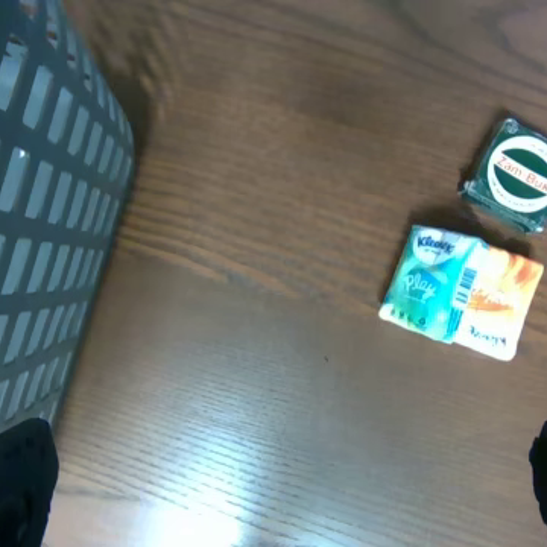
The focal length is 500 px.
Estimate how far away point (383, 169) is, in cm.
38.5
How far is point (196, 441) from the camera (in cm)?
37.9
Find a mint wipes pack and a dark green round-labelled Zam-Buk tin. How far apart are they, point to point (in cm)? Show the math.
Mint wipes pack: pixel (429, 294), depth ~ 34.0 cm
Dark green round-labelled Zam-Buk tin: pixel (526, 164), depth ~ 35.9 cm
Gap in the image plane ~ 12.1 cm
Depth gap = 35.9 - 34.0 = 1.9 cm
Total distance = sqrt(gap in the image plane**2 + depth gap**2) = sqrt(12.1**2 + 1.9**2) = 12.2 cm
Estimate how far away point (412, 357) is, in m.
0.38
